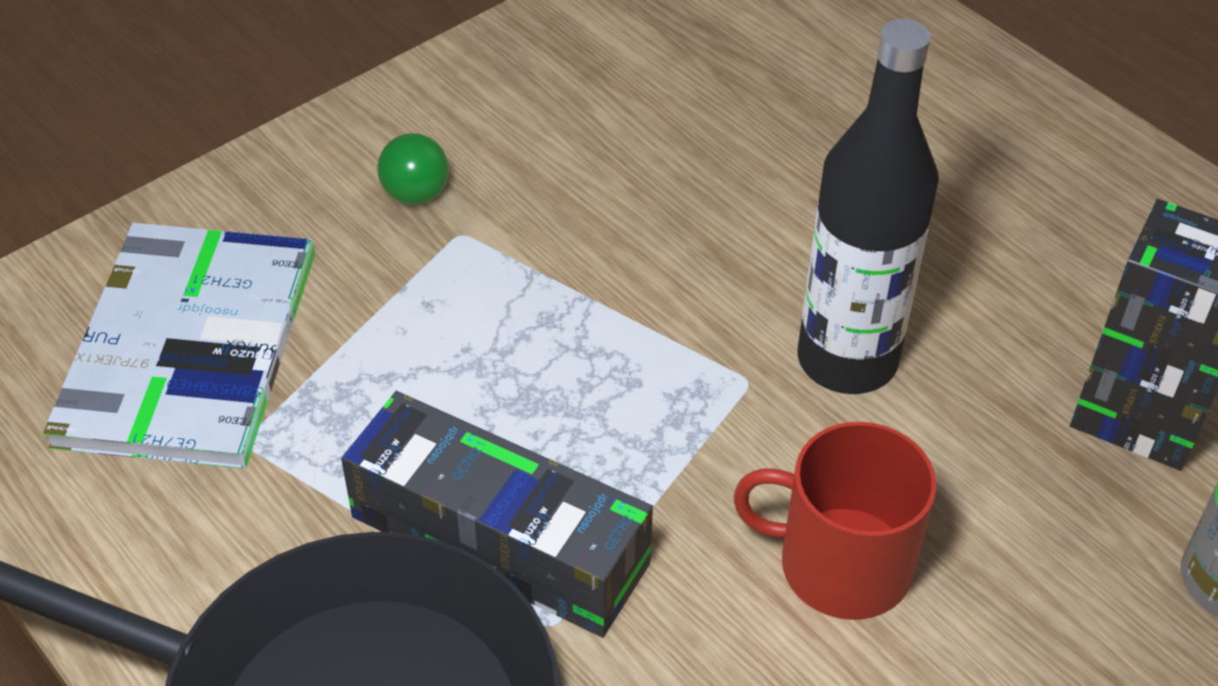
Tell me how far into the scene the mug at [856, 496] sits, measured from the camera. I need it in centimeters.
114.3

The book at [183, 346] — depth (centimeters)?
122.9

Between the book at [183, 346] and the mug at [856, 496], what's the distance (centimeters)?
49.7

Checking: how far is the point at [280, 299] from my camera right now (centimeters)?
126.0

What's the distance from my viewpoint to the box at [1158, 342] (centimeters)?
111.2

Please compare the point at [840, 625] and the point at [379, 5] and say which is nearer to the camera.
point at [840, 625]

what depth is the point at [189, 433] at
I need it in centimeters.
117.7

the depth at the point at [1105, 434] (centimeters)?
119.6

